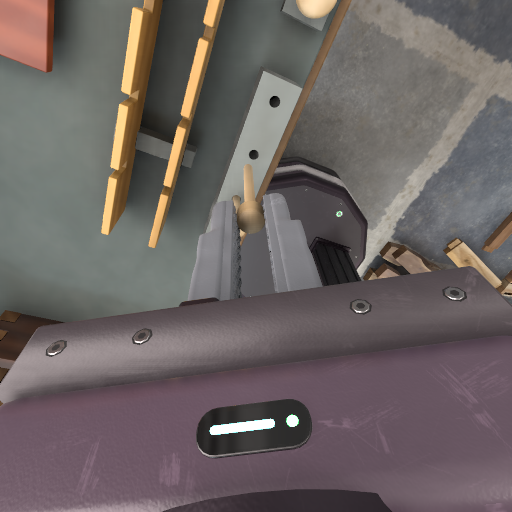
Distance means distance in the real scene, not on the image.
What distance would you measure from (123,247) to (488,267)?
165.5cm

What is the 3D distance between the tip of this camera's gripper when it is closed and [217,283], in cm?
6.6

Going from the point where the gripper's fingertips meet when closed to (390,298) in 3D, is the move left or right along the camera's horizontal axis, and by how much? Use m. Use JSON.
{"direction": "right", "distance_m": 0.033}

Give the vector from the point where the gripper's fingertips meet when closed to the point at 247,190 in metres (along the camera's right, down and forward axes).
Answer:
(-0.002, -0.016, 0.015)

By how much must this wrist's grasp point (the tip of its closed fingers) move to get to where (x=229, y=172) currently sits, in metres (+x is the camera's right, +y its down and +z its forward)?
(-0.017, -0.042, 0.076)

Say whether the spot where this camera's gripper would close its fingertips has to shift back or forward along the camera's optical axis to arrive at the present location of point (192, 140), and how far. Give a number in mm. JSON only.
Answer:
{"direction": "forward", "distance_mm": 90}

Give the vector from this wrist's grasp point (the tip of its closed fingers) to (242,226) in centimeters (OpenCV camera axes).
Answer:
(-0.4, 0.7, -0.9)

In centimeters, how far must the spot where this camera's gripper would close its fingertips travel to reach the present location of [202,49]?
10.1

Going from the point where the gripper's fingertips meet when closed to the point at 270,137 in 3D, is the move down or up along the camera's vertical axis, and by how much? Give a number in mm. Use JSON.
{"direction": "up", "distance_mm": 63}

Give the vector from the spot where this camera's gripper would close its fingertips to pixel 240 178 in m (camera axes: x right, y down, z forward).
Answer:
(-0.009, -0.038, 0.079)

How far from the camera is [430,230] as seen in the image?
1.318 meters

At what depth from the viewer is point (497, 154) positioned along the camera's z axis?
114.0 centimetres

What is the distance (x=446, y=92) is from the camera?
1012mm

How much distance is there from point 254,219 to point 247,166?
71 mm

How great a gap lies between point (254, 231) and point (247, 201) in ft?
0.051

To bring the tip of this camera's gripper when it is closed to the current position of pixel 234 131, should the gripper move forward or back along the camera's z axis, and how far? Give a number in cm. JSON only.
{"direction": "forward", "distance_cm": 8.8}

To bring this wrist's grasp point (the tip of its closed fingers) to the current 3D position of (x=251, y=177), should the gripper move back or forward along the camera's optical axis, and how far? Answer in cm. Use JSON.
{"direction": "forward", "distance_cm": 3.2}

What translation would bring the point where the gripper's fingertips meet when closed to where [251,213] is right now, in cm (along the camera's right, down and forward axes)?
(0.0, 0.1, -1.2)

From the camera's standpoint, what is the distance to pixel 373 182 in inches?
46.52

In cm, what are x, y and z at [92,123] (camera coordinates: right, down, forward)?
(-12.5, -10.1, 24.2)
